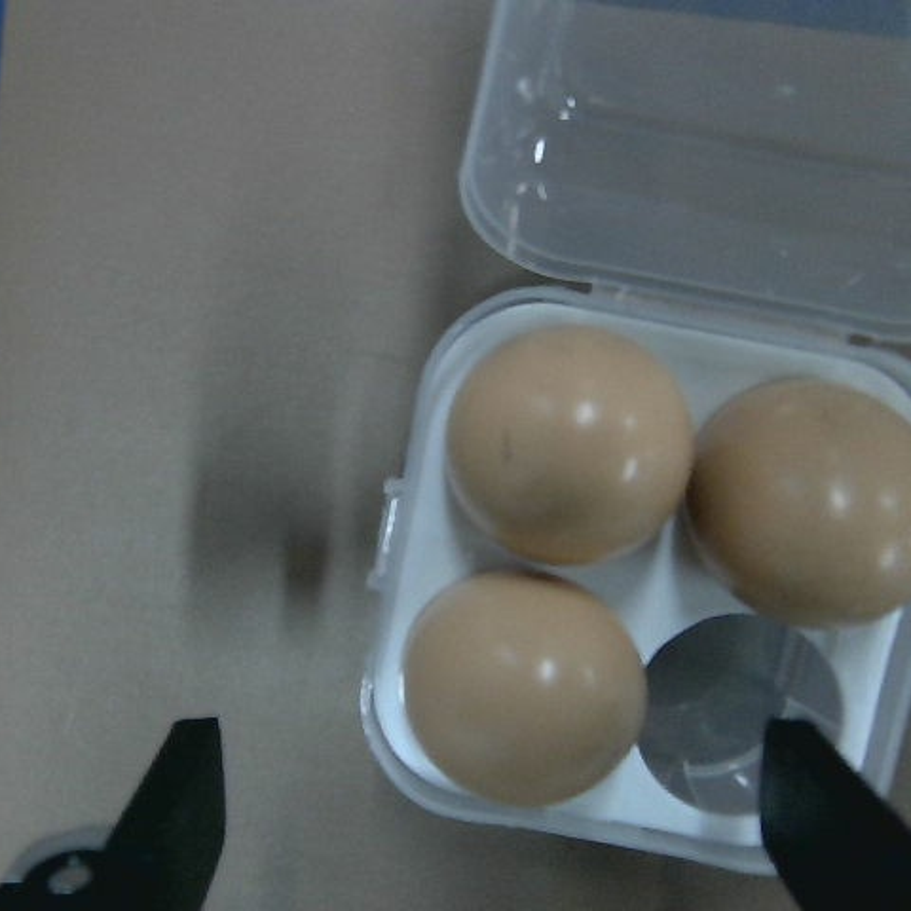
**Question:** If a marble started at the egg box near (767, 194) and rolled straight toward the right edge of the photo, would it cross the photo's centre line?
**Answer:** no

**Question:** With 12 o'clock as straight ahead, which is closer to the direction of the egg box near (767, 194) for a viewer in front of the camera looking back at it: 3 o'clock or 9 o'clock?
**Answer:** 9 o'clock

